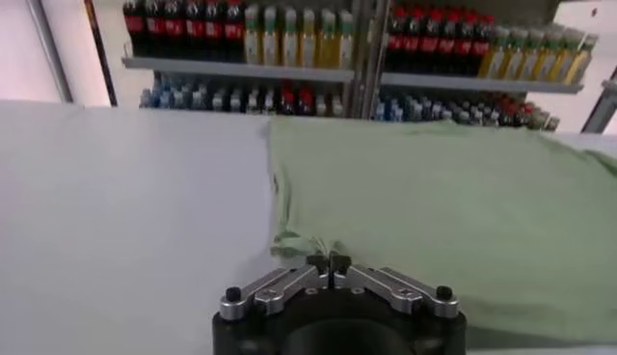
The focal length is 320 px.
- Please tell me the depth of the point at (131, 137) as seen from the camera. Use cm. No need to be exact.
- About 50 centimetres.
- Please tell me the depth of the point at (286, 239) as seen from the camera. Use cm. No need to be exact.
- About 33 centimetres.
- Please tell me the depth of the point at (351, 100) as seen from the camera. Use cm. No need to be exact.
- About 130 centimetres.
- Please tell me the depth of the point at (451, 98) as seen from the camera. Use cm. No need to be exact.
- About 155 centimetres.
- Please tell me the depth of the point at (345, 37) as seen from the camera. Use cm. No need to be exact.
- About 120 centimetres.
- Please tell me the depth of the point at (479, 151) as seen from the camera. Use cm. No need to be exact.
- About 55 centimetres.
